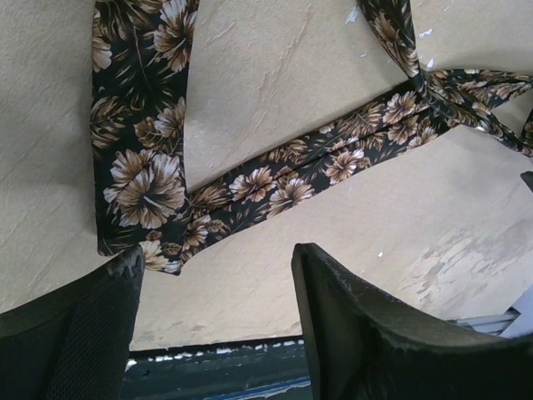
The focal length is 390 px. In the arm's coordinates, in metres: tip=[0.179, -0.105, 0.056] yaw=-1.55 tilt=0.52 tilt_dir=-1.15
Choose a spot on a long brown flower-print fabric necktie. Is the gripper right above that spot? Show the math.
Long brown flower-print fabric necktie: pixel (154, 216)
Where the gripper would land: (180, 183)
Gap right in the image ~ -0.019 m
Gap up in the image ~ 0.006 m, ignoring height (the point only appears below the landing spot because of the viewpoint)
Image right, in the arm's axes = (cos(yaw), sin(yaw)) = (cos(-1.55), sin(-1.55)) = (0.021, -1.000)
Image up, in the arm's axes = (-sin(yaw), cos(yaw)) = (1.000, 0.021)
Move = gap right * image right + gap up * image up = -0.019 * (0.021, -1.000) + 0.006 * (1.000, 0.021) = (0.006, 0.019) m
Goal = tip + move = (0.179, -0.105) + (0.006, 0.019) = (0.185, -0.086) m
Distance to move = sqrt(0.006**2 + 0.019**2) = 0.01992 m
Lined up (within 0.02 m)? 0.01992 < 0.02, so yes
